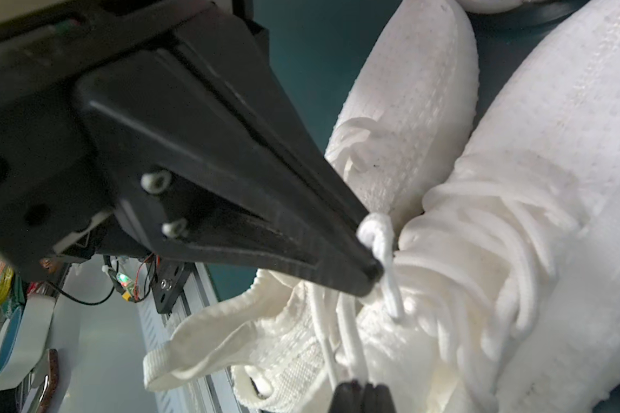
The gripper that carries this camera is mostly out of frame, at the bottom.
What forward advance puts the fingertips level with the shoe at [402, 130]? 11.7 centimeters
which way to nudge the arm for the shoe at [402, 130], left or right right
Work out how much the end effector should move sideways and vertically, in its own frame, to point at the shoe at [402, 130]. right by 2.5 centimeters; up by 3.6 centimeters
